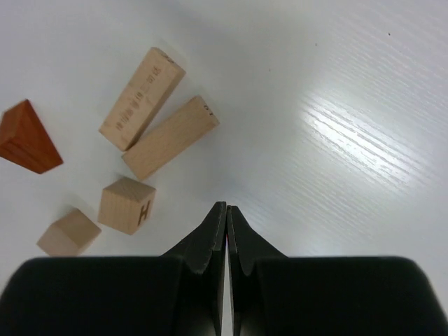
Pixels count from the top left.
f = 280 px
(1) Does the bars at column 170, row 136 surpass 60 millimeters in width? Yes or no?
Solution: no
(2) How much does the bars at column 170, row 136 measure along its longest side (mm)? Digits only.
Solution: 76
